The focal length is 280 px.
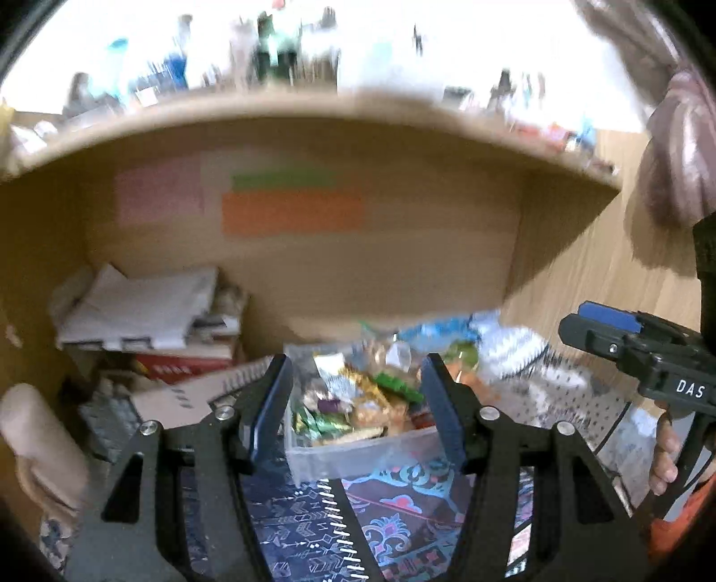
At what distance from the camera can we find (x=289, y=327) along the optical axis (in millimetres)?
427

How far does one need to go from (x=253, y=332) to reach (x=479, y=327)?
1.377 feet

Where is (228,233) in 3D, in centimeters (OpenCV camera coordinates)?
(-17.9, -7.7, 34.5)

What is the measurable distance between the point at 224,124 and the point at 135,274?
12.23 inches

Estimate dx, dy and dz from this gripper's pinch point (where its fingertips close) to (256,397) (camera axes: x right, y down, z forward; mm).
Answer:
(-34, 2, -45)

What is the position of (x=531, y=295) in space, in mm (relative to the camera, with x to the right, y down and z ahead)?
(329, 11, 445)

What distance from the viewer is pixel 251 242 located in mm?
360

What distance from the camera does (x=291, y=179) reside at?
0.34 m

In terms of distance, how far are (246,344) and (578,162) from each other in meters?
0.52

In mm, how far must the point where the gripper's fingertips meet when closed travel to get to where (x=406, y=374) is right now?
153

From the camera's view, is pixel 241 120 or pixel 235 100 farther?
pixel 241 120

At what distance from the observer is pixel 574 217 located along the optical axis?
1.083ft

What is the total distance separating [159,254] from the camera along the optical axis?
32.3 centimetres

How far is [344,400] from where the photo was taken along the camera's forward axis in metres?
0.25

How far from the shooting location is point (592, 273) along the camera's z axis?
0.31 m

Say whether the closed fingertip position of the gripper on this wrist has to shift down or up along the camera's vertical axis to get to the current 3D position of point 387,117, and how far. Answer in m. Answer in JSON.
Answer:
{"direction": "up", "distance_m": 0.144}

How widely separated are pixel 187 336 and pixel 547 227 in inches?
21.75

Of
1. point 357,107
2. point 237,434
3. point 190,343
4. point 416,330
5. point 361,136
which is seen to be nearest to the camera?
point 237,434

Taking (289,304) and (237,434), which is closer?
(237,434)

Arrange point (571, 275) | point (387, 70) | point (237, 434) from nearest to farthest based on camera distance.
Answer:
point (237, 434) → point (387, 70) → point (571, 275)

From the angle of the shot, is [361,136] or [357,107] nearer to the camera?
[357,107]

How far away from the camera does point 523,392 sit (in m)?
0.35

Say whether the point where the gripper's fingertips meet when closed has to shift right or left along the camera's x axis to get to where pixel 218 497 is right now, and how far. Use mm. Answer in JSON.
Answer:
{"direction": "left", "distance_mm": 31}

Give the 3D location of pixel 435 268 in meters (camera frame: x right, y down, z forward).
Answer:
(0.133, -0.036, 0.454)

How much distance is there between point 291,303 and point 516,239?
1.430 ft

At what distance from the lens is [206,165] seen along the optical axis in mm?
297

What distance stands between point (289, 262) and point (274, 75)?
264 millimetres
